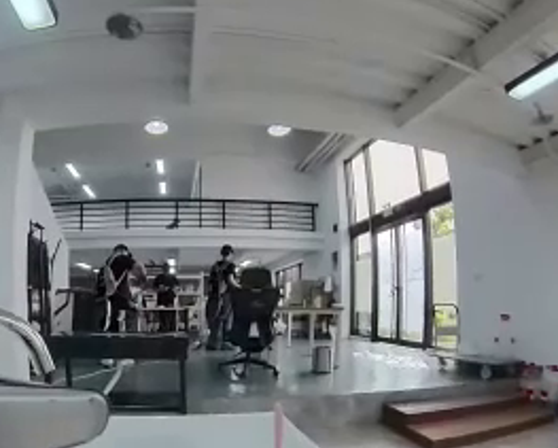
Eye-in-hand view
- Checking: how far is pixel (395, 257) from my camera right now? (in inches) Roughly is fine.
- Around 219in.
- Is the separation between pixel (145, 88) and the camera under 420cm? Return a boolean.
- true
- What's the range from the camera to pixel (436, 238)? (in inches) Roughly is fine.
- Roughly 191in from the viewpoint.
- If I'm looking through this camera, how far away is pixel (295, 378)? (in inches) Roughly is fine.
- It's roughly 112in from the lens.
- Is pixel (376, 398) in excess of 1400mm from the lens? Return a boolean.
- true
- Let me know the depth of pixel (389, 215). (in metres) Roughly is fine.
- 5.79m, roughly.
